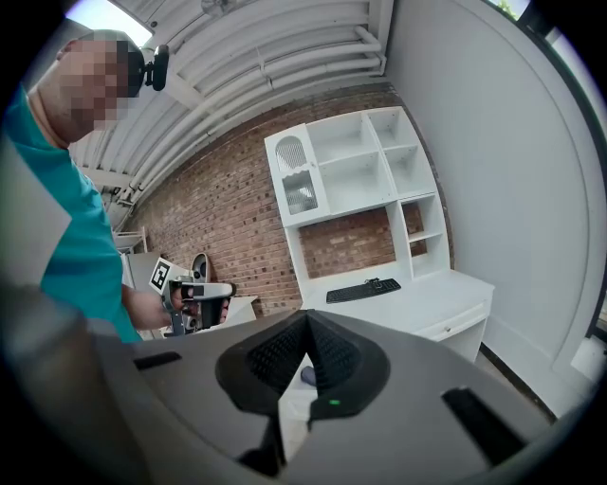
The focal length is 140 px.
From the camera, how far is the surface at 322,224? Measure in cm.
113.8
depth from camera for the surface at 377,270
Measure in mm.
1008
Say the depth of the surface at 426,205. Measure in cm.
80.3
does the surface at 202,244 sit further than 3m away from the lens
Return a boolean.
False
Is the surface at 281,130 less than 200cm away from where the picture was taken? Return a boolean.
True
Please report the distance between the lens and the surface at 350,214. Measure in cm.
109.0
